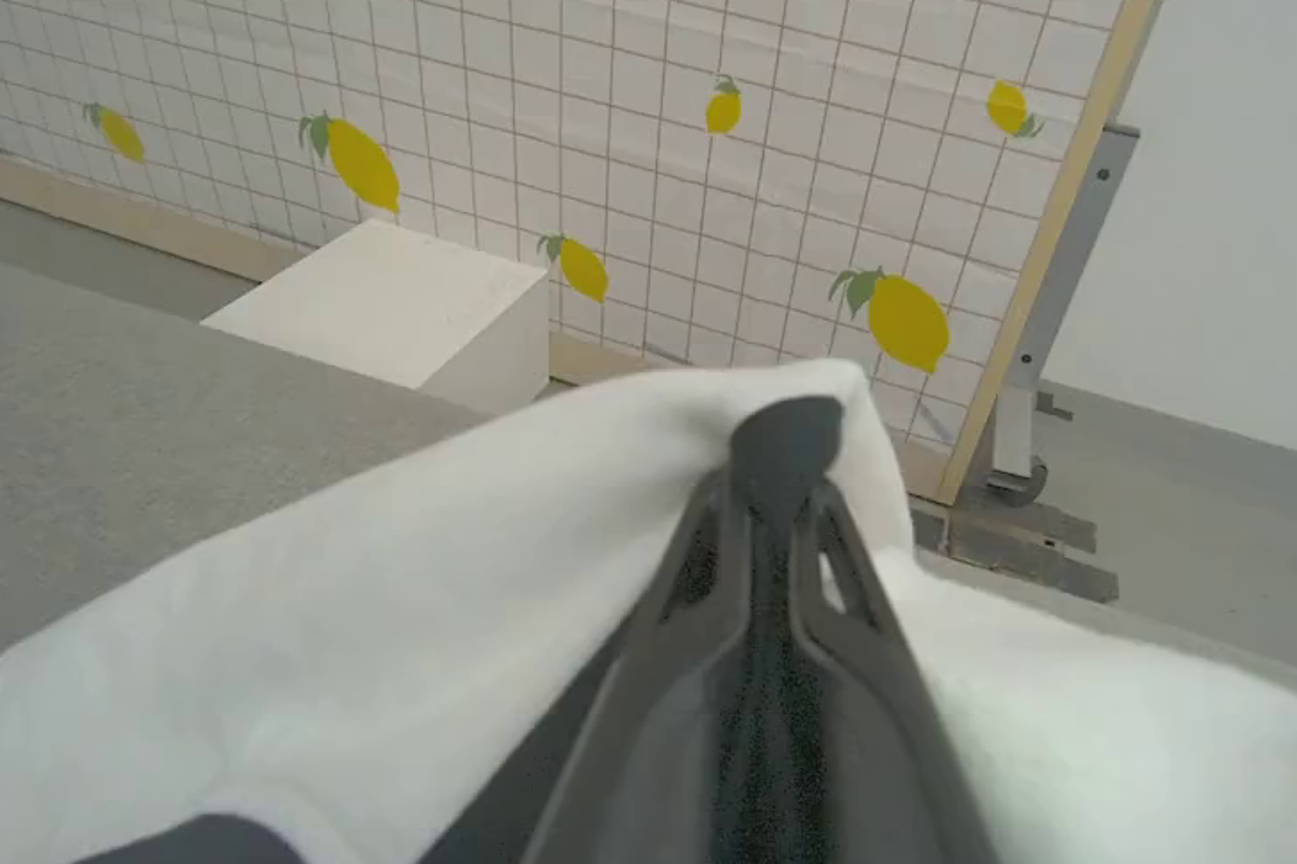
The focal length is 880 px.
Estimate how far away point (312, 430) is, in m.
0.378
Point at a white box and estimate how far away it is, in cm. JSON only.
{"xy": [398, 305], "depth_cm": 84.4}
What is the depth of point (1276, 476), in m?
0.991
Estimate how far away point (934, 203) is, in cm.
74.7
